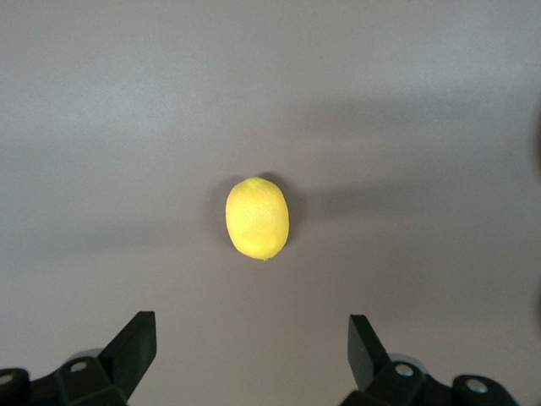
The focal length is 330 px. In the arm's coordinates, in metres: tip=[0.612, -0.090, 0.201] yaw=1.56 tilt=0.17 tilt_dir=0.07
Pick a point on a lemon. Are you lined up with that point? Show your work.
Lemon: at (258, 216)
Spot straight below the gripper: (259, 232)
Offset right in the picture ≈ -0.001 m
Offset up in the picture ≈ 0.016 m
Picture right, in the arm's axes = (cos(yaw), sin(yaw)) = (cos(1.56), sin(1.56)) = (0.011, 1.000)
Picture up, in the arm's axes = (-sin(yaw), cos(yaw)) = (-1.000, 0.011)
Move = offset right × picture right + offset up × picture up = -0.001 × (0.011, 1.000) + 0.016 × (-1.000, 0.011) = (-0.016, -0.001) m
New position = tip + move = (0.612, -0.090) + (-0.016, -0.001) = (0.596, -0.091) m
Length of the move = √((-0.016)² + (-0.001)²) = 0.016 m
Lined up (within 0.02 m)? 0.016 < 0.02, so yes
